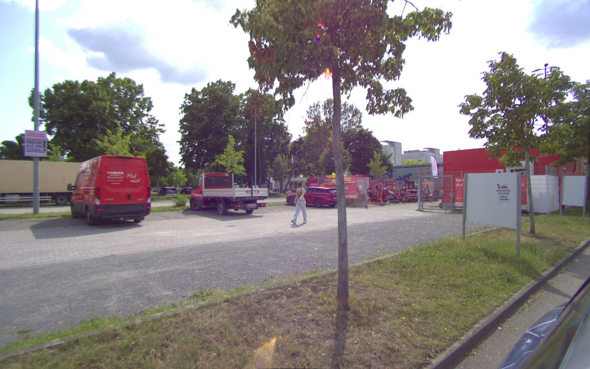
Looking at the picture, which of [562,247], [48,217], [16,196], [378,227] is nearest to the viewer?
[562,247]

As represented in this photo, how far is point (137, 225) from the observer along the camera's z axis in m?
12.0

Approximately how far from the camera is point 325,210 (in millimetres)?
18792

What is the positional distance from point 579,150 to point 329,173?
1772cm

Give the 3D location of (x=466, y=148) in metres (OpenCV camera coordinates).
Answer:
(11.36, -2.01, 19.77)

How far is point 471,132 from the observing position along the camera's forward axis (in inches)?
357

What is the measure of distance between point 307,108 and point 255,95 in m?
0.93

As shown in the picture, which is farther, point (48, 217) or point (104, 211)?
point (48, 217)

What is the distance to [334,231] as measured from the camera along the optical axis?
10112mm

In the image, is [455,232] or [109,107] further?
[109,107]

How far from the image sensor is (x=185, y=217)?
14936 mm

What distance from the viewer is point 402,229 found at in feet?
32.7

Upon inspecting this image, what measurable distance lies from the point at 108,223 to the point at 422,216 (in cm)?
1426

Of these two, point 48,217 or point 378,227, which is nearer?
point 378,227

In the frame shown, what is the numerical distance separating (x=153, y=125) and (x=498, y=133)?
63111mm

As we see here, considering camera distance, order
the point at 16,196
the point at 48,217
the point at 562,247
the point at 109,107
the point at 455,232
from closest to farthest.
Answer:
the point at 562,247
the point at 455,232
the point at 48,217
the point at 16,196
the point at 109,107

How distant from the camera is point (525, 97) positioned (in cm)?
768

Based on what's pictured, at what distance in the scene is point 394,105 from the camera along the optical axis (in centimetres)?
335

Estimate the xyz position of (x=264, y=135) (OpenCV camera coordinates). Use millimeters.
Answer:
(-5701, -9313, 65236)

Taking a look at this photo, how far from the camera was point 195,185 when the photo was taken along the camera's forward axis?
18632 mm

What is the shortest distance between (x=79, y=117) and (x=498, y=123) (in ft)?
192

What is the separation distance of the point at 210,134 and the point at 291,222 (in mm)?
48996

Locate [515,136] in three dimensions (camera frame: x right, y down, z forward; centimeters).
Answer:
(618, -118, 841)
